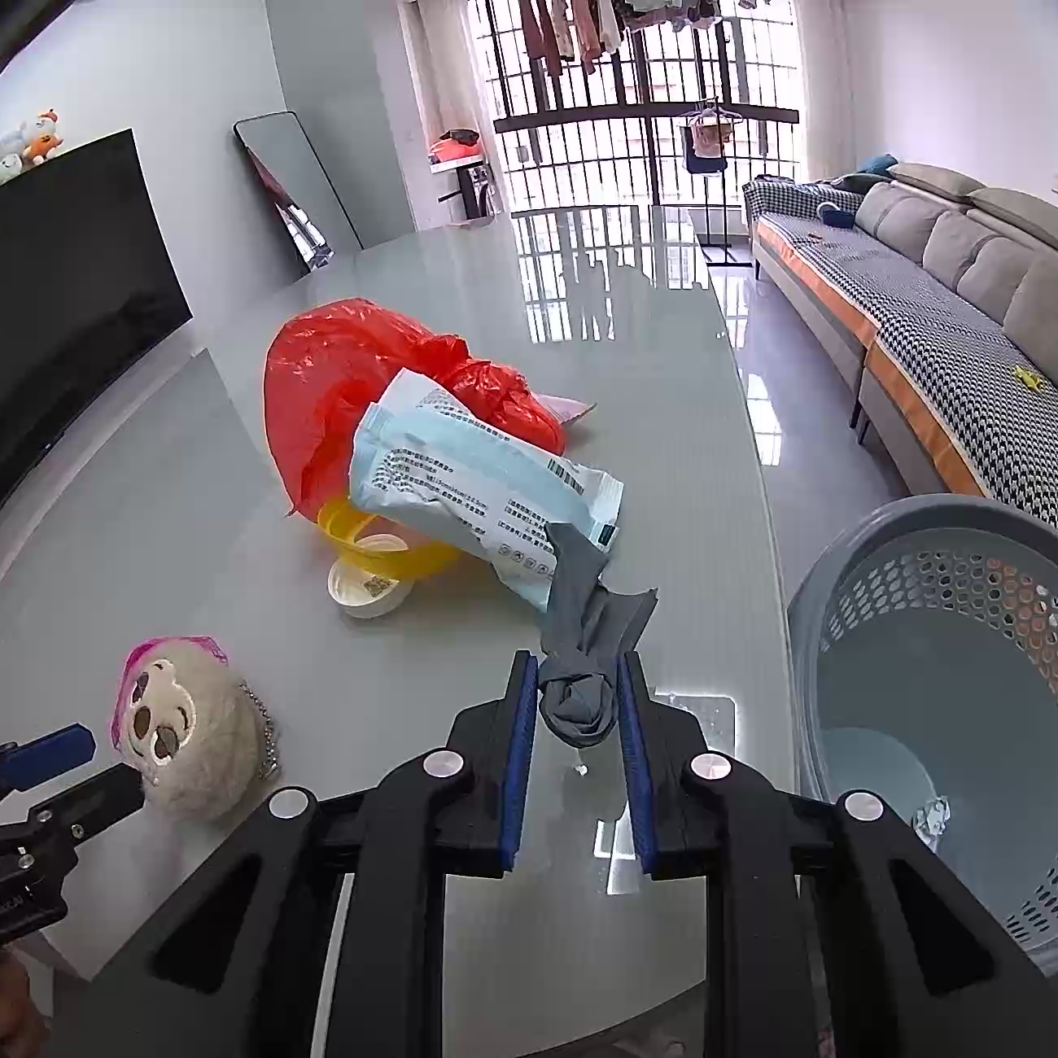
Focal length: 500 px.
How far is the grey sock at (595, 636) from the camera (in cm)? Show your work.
True size ≈ 2.6 cm
Endpoints: (540, 634), (638, 639)
Apparent size = √((638 − 540)² + (639 − 634)²) = 98 px
Depth = focal length × true size / apparent size = 500 × 2.6 / 98 = 13.3 cm
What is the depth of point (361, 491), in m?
0.158
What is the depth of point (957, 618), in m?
0.271
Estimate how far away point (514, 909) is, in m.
0.120
